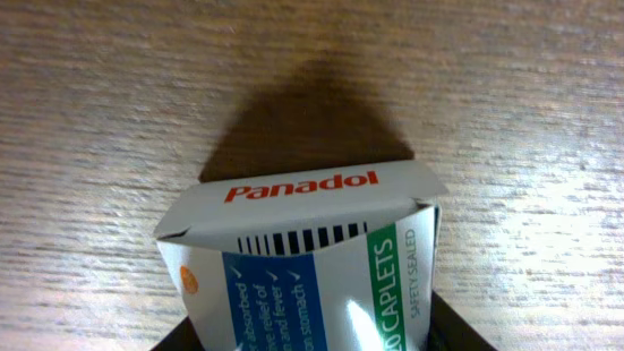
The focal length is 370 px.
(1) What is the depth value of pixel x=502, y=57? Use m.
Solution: 0.073
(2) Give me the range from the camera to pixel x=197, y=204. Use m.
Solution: 0.068
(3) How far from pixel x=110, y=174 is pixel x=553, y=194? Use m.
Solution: 0.106
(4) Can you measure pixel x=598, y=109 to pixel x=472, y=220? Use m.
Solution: 0.037
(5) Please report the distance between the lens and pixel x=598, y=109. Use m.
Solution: 0.077
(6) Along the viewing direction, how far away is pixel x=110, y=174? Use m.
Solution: 0.088
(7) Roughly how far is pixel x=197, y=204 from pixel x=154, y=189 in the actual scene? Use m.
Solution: 0.028
